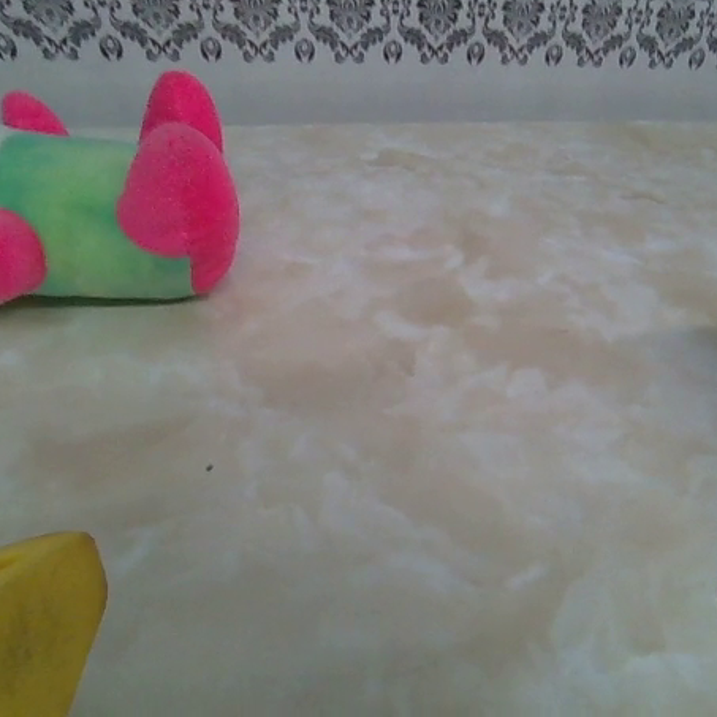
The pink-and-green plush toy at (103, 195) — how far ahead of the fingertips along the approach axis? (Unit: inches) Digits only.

6

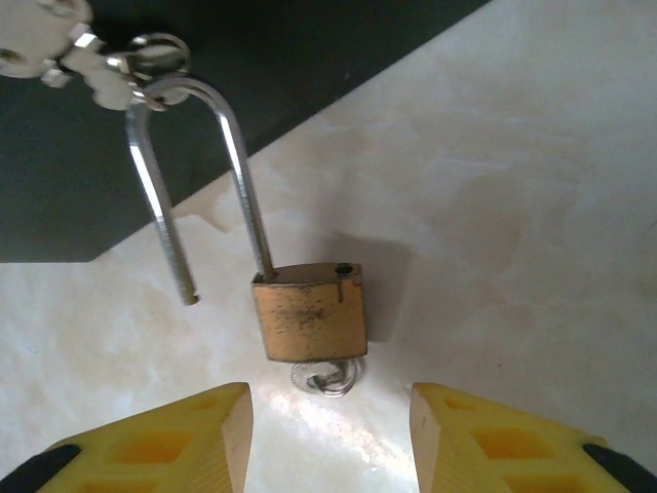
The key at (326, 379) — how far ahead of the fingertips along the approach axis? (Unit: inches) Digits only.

1

